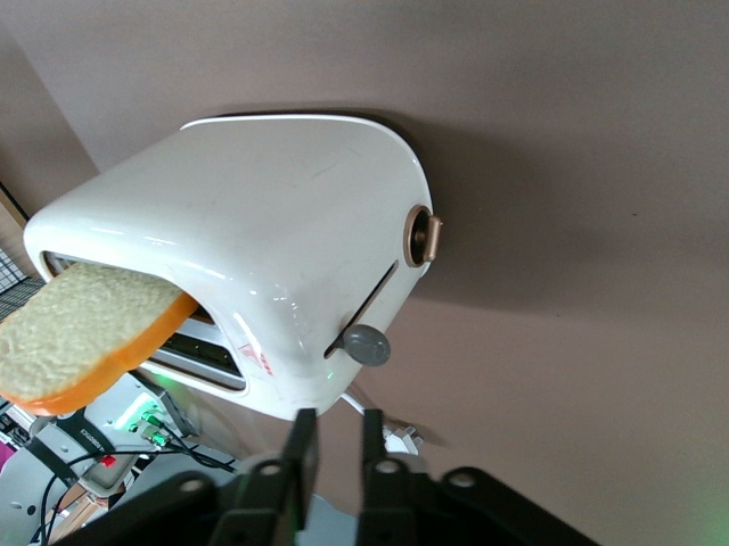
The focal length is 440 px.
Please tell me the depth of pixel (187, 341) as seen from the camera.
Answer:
roughly 28.0 cm
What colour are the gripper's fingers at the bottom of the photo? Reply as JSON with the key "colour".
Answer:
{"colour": "black"}
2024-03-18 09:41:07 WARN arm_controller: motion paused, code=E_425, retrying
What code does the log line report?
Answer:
E_425
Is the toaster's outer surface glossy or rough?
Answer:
Smooth and glossy
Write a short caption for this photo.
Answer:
Gripper camera view of a kitchen appliance
